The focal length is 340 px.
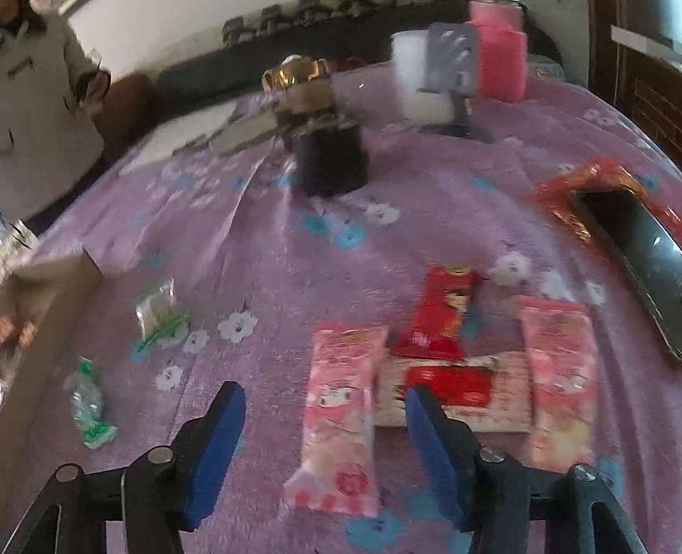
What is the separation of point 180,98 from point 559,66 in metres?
1.58

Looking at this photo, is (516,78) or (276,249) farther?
(516,78)

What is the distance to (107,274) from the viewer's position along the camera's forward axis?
27.0 centimetres

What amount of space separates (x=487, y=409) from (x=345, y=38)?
54.88 inches

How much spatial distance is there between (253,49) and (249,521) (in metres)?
1.55

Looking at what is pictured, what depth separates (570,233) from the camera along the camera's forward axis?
7.71 inches

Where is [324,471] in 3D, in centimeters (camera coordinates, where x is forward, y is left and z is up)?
(12.0, 0.6, -7.7)

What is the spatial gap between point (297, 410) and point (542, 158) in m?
0.28

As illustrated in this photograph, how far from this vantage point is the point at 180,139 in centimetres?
50.0

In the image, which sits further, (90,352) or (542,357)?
(90,352)

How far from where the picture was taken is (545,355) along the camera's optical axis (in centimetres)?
13.1

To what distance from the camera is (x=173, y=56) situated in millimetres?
1341

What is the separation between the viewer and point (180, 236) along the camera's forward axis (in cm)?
27.9

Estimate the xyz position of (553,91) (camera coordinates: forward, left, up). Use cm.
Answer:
(37.1, -31.2, 27.5)

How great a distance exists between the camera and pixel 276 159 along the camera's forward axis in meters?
0.35

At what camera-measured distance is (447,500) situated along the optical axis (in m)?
0.07

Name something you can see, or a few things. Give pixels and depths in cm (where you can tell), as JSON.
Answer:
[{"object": "pink packet", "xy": [343, 417], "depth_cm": 13.2}, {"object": "phone", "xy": [657, 274]}, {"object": "red wrapper", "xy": [591, 180], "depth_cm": 21.9}, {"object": "pink container", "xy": [500, 58], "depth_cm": 33.4}, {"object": "red packet", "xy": [442, 312], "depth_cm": 16.4}, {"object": "white tub", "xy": [420, 80], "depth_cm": 29.9}]
